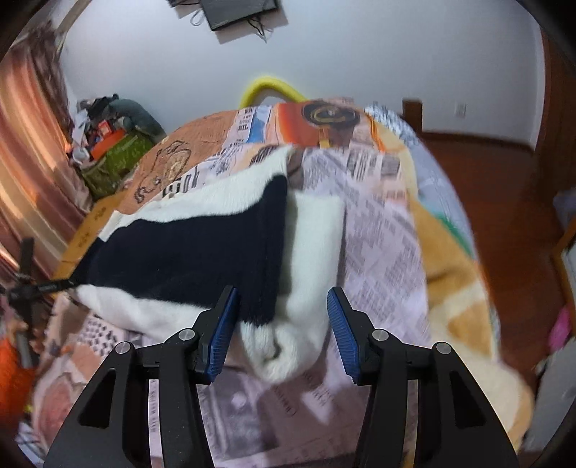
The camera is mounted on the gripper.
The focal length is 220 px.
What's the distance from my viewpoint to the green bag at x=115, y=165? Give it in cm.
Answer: ~115.1 centimetres
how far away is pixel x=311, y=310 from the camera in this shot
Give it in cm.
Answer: ~12.9 centimetres
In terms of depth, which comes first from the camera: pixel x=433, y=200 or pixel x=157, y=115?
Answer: pixel x=433, y=200
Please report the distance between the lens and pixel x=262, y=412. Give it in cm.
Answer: ~13.5 centimetres
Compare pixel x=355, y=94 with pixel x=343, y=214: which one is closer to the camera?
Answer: pixel x=343, y=214
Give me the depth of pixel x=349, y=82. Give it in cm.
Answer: ~102.5 centimetres
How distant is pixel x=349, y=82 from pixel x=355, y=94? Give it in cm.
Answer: ~8.7 centimetres
